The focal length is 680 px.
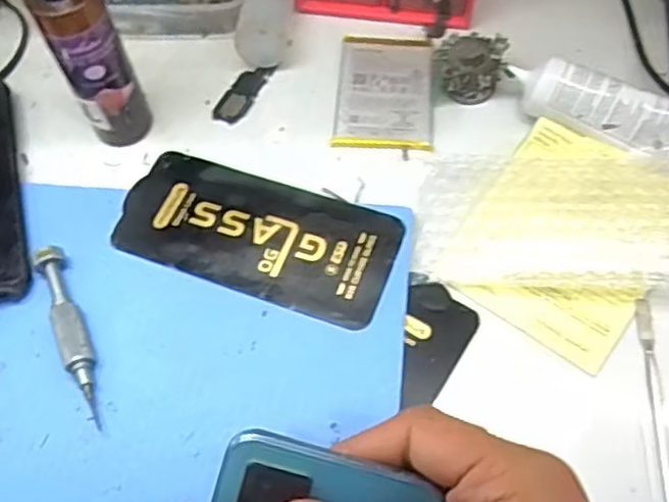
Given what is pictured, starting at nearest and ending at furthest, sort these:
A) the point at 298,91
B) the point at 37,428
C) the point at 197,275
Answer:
1. the point at 37,428
2. the point at 197,275
3. the point at 298,91

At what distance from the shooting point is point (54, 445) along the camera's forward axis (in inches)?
13.53

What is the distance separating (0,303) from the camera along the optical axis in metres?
0.38

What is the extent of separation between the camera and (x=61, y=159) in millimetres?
442

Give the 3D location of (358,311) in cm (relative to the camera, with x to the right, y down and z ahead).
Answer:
(1.3, 3.3, 37.0)

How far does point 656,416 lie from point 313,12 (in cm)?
34.4

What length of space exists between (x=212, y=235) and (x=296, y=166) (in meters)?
0.07

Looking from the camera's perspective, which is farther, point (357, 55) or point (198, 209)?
point (357, 55)

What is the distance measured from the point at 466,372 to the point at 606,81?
194mm

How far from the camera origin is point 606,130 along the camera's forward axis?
1.337ft

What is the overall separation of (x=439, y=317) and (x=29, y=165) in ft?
0.90

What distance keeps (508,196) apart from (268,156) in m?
0.15

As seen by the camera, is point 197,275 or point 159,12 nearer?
point 197,275

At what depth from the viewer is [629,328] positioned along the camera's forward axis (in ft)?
1.21

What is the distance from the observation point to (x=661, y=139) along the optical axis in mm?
407

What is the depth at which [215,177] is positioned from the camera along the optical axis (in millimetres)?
421

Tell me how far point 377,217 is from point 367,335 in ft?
0.24

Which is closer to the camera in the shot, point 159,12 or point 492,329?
point 492,329

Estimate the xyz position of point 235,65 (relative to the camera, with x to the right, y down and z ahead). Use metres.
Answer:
(-0.068, -0.127, 0.470)

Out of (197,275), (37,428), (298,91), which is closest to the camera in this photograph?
(37,428)

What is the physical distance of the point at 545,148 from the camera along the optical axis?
40.7 centimetres

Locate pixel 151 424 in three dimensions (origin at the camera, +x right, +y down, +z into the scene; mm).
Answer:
(-92, 88, 346)

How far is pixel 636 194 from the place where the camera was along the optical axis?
0.38 meters
